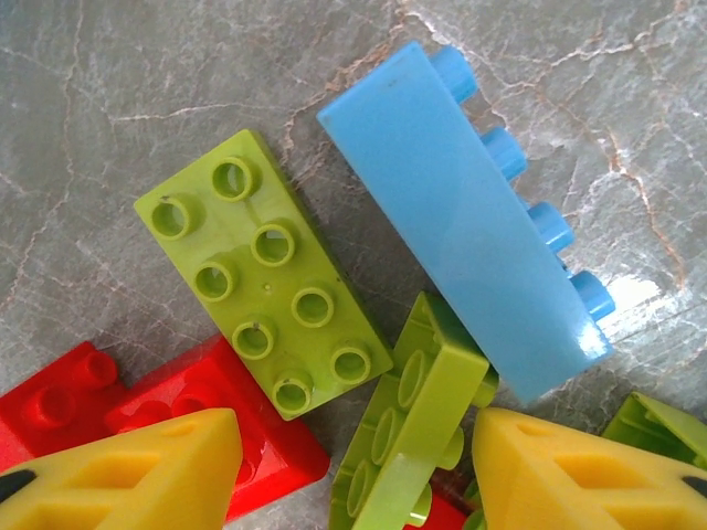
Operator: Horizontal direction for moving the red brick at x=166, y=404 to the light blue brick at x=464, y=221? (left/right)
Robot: right
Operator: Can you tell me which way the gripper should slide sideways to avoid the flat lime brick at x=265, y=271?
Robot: right
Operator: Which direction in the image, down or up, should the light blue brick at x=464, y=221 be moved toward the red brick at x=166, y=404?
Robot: down
